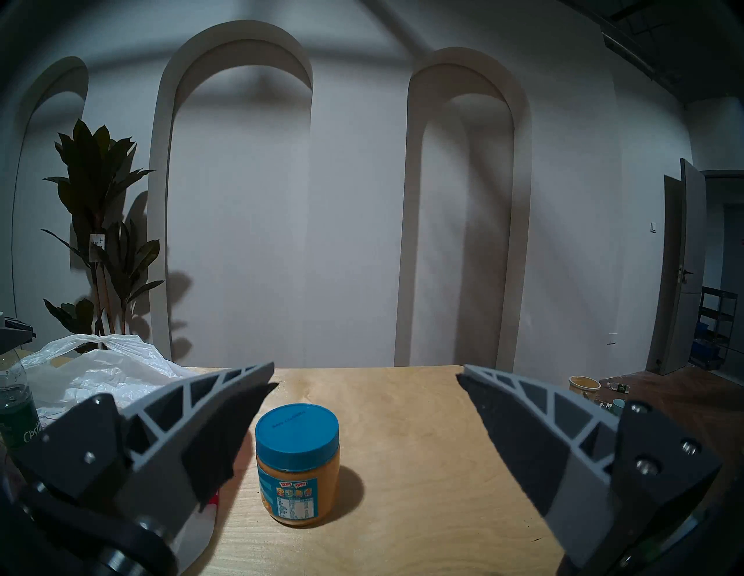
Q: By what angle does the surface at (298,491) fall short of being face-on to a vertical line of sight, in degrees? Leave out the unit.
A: 90
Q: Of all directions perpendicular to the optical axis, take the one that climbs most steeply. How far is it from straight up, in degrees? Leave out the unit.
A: 10
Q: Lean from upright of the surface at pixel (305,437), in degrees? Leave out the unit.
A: 90
